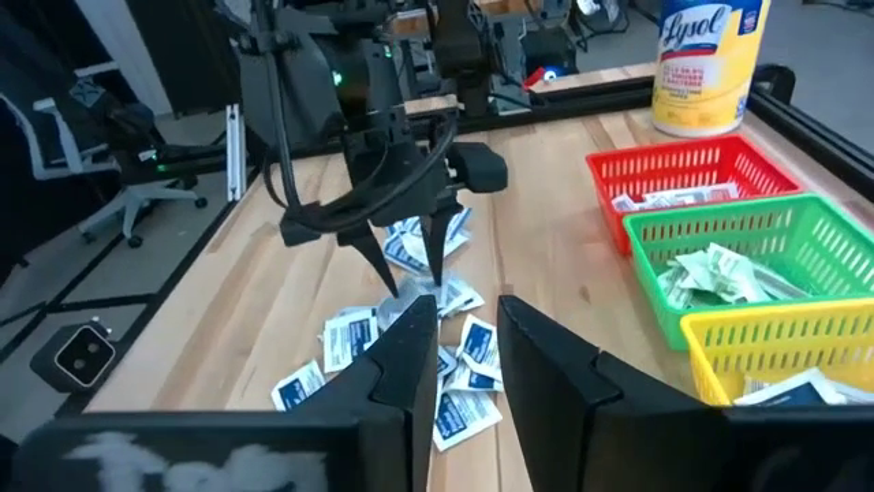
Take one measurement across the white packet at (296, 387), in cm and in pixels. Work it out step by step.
Actual size: about 4.4 cm
Endpoints: (273, 403), (321, 372)
Apparent size = sqrt((321 - 273)^2 + (403 - 372)^2) = 57 px
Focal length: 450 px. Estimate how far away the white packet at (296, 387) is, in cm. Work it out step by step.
Depth = focal length * actual size / apparent size = 450 * 4.4 / 57 = 34.7 cm
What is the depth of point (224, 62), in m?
0.65
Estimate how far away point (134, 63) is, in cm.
305.0
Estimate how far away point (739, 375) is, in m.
0.29
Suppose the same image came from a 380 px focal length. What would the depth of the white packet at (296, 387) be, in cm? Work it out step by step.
Depth = focal length * actual size / apparent size = 380 * 4.4 / 57 = 29.3 cm
